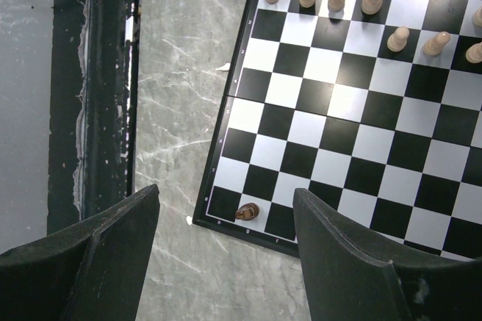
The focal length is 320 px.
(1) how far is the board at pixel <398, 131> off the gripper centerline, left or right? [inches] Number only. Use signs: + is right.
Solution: +6.1
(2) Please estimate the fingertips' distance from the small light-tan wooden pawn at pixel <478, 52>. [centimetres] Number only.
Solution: 26.2
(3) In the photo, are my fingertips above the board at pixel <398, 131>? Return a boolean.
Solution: False
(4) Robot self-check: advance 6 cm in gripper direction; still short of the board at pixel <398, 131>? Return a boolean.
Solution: True
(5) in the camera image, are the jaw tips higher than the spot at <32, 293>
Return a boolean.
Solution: True
